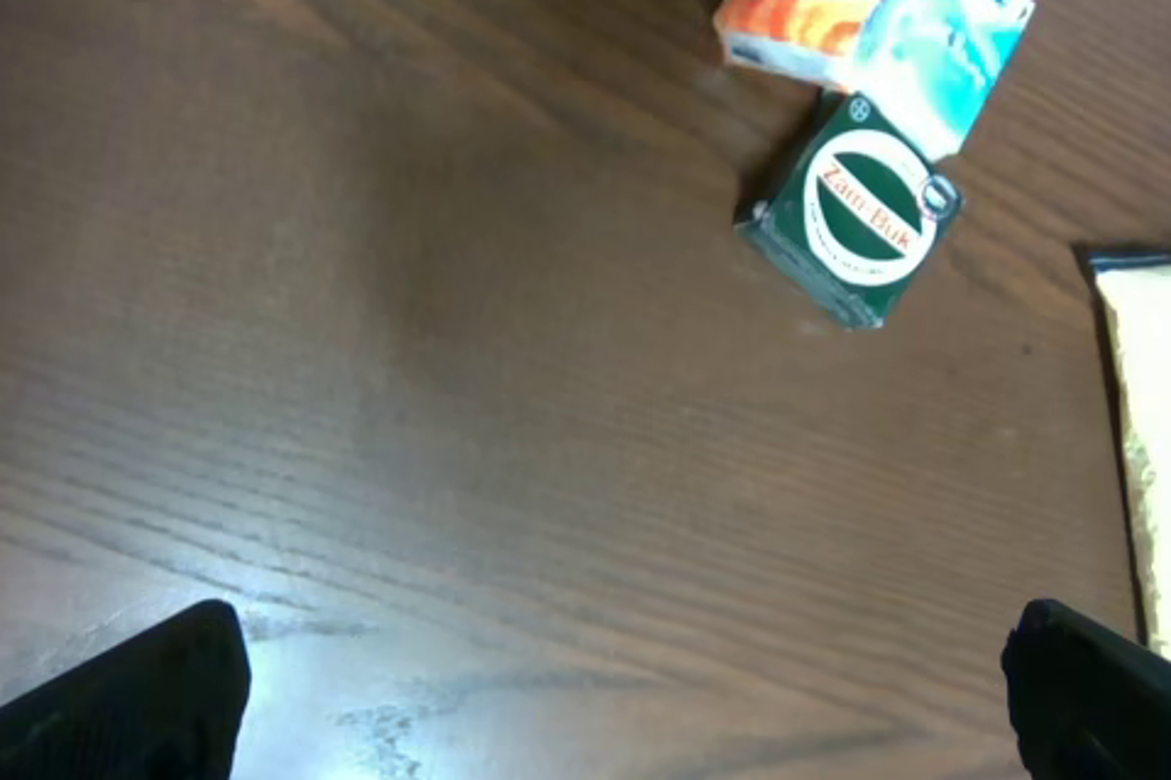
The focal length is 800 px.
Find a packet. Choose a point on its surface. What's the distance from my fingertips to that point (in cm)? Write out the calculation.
Where the fingertips would meet: at (611, 647), depth ≈ 9.5 cm
Packet: at (854, 218), depth ≈ 28.4 cm
Ahead = object depth - fingertip depth = 28.4 - 9.5 = 18.9 cm
Right of the fingertips ≈ 8.5 cm
Down from the fingertips ≈ -8.7 cm
Distance = √(ahead² + right² + down²) = √(18.9² + 8.5² + (-8.7)²) = 22.5 cm
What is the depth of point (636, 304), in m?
0.288
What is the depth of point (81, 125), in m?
0.240
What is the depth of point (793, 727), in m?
0.306
